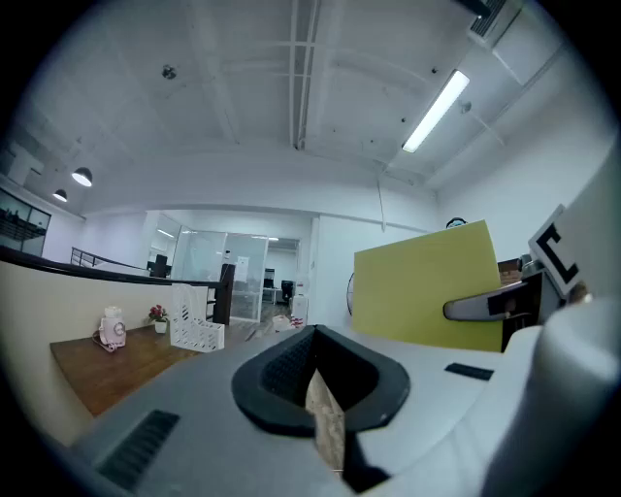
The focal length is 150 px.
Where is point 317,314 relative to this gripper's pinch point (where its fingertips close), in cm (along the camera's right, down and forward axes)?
(6.5, 80.8, 174.0)

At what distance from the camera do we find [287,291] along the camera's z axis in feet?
14.38

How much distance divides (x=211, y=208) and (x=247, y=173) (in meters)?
0.85

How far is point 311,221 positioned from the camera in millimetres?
4069

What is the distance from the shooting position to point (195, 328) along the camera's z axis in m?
0.54

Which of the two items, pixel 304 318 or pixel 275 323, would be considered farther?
pixel 304 318

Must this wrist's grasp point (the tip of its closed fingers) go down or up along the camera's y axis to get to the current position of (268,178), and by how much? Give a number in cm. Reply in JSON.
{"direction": "up", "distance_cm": 122.3}

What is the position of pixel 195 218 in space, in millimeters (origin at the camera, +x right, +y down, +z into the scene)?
(-3536, -952, 3705)

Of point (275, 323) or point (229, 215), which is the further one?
point (229, 215)

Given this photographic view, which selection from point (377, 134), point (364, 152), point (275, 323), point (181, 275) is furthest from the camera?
point (181, 275)

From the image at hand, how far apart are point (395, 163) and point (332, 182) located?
1206mm

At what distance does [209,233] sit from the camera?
3.82 m

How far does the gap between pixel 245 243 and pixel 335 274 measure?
2.99m

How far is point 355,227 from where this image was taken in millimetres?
2162

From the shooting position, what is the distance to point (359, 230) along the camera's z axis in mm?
2157

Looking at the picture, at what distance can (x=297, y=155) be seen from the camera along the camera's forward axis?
2329mm

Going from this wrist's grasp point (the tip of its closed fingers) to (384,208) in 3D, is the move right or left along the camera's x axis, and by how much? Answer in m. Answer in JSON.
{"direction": "right", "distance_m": 1.203}

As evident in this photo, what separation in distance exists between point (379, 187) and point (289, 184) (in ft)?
5.12

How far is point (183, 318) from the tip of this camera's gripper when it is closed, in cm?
79.0

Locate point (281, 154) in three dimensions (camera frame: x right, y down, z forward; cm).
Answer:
(-53.9, -169.8, 230.6)

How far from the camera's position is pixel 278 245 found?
167.91 inches

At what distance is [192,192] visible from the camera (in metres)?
1.99

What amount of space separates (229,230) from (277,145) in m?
2.64

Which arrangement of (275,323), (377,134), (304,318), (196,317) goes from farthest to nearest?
(304,318) > (275,323) > (377,134) > (196,317)

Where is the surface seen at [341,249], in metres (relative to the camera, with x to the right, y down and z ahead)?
(0.411, -0.004, 2.062)

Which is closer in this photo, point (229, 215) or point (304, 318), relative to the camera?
point (304, 318)

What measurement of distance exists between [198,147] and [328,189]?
2.82 m
